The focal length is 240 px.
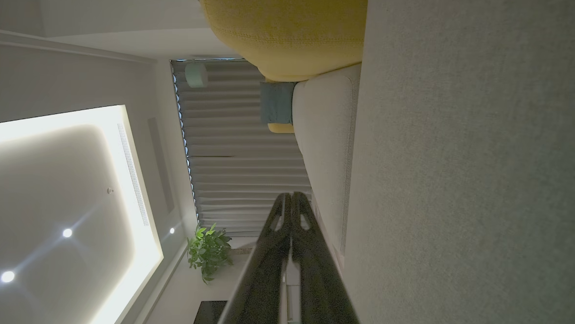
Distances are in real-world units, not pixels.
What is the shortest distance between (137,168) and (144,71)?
1.362m

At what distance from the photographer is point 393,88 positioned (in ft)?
0.825

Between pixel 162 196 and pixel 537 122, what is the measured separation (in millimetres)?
4190

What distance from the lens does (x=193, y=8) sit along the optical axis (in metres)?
1.642

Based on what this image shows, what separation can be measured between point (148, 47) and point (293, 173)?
99.80 inches

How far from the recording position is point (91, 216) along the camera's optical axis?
2421 millimetres

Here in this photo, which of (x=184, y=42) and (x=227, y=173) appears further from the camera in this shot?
(x=227, y=173)

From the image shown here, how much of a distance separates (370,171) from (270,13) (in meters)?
0.366

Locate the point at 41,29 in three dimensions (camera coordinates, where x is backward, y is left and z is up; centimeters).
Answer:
(-166.4, 172.9, 93.6)

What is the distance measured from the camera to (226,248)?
3648mm

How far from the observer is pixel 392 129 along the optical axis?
0.250 m

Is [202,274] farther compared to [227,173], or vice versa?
[227,173]

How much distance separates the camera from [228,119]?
3.800m

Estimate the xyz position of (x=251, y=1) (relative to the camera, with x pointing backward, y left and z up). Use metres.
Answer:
(-0.469, 0.067, 0.300)

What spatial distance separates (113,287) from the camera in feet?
8.607

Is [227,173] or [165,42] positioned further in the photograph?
[227,173]

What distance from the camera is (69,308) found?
2.054 metres

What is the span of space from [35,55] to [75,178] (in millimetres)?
1080

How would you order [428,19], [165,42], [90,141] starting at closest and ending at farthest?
[428,19], [165,42], [90,141]

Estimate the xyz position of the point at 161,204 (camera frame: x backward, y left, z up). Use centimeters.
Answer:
(-366.9, 194.9, -66.5)

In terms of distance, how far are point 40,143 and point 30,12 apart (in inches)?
38.40

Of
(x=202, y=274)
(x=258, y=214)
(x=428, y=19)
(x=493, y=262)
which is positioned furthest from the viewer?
(x=258, y=214)

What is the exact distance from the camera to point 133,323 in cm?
265.8
